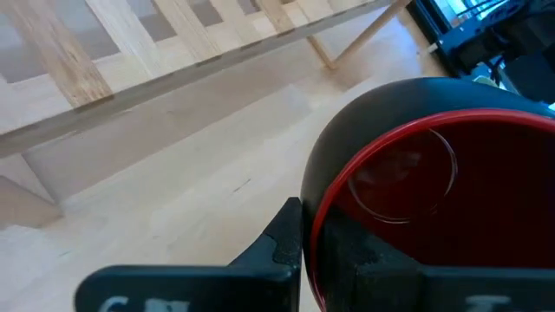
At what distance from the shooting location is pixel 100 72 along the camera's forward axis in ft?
0.37

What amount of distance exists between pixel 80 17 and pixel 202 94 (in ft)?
0.67

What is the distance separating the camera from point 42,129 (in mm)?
103

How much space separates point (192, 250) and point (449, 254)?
0.714 ft

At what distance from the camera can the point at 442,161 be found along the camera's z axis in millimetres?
134

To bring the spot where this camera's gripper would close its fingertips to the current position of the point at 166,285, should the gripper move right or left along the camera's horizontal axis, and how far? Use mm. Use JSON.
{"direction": "left", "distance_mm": 25}

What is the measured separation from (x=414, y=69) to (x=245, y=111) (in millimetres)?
374

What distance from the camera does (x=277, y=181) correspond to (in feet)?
1.09

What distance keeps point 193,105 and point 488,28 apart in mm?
518

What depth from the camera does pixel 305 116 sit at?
379mm

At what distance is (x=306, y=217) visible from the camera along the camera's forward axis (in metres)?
0.09

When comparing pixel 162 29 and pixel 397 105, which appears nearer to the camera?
pixel 397 105

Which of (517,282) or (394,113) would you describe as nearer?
(517,282)

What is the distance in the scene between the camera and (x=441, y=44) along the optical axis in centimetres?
56.1

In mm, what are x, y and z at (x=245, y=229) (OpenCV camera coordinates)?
(-36, 75, 298)

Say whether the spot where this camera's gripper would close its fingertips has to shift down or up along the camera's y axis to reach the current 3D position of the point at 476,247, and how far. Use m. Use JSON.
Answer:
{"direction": "down", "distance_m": 0.022}

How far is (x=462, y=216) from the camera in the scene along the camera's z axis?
0.438ft

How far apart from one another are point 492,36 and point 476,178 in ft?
1.66

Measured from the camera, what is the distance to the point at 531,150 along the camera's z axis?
0.11 metres

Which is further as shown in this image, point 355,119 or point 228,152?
point 228,152

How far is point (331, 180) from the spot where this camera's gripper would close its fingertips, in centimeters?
3.1

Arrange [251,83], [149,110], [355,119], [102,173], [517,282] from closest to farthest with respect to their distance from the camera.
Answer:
[517,282]
[355,119]
[102,173]
[149,110]
[251,83]

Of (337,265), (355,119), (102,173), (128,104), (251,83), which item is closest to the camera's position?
(337,265)

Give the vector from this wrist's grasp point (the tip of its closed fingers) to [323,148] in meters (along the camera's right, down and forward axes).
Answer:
(0.005, -0.023, -0.012)

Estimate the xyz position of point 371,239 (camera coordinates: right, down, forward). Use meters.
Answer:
(0.023, 0.020, 0.070)

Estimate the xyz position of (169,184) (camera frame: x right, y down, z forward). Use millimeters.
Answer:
(-109, 25, 276)

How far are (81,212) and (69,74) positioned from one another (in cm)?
17.5
